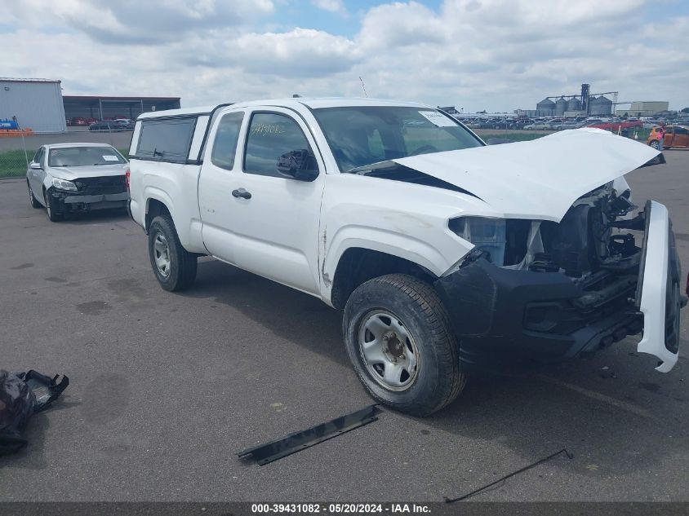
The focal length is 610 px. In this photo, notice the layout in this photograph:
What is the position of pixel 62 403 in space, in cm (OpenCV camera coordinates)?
(-191, 98, 415)

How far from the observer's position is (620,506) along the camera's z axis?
9.65 feet

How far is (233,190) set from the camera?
17.3 ft

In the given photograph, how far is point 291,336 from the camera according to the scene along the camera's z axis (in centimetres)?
539

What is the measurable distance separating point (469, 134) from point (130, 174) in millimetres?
4117

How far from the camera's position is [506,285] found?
3.24 metres

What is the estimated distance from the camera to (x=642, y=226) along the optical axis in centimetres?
432

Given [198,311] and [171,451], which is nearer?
[171,451]

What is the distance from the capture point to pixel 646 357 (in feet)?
15.5

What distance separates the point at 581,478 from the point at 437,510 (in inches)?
31.8

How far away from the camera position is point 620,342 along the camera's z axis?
16.3 ft

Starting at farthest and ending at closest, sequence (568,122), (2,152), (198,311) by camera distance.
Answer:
(568,122)
(2,152)
(198,311)

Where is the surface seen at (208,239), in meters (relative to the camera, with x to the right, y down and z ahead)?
(-1.27, -0.18, 5.75)

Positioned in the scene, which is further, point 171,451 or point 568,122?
point 568,122

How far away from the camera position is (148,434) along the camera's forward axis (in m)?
3.73

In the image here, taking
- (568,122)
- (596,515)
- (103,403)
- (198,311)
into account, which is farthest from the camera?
(568,122)

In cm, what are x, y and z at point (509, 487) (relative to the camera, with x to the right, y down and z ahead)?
(84, 117, 311)

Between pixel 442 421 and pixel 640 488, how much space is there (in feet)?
3.76

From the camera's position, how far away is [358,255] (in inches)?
166

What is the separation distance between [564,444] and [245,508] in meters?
1.82

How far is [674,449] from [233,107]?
442cm

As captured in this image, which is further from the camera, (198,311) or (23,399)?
(198,311)

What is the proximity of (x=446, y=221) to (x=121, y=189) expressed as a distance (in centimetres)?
1039
